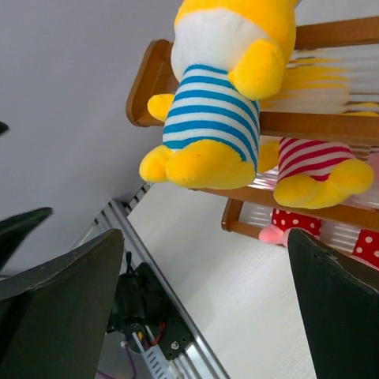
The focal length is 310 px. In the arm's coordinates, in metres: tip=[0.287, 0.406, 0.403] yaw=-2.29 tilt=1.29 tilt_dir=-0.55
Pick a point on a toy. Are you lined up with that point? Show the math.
Toy: at (209, 110)
Going straight down, the gripper lands at: (341, 287)
Offset right in the picture ≈ -0.016 m
Offset up in the picture ≈ 0.096 m
Picture right, in the arm's axes = (cos(yaw), sin(yaw)) = (cos(-2.29), sin(-2.29)) = (-0.659, -0.752)
Picture up, in the arm's axes = (-sin(yaw), cos(yaw)) = (0.752, -0.659)
Move = offset right × picture right + offset up × picture up = -0.016 × (-0.659, -0.752) + 0.096 × (0.752, -0.659) = (0.083, -0.051) m
Goal = tip + move = (0.287, 0.406) + (0.083, -0.051) = (0.370, 0.355) m
Length of the move = √(0.083² + (-0.051)²) = 0.097 m
Lined up (within 0.02 m)? 0.097 ≥ 0.02, so no
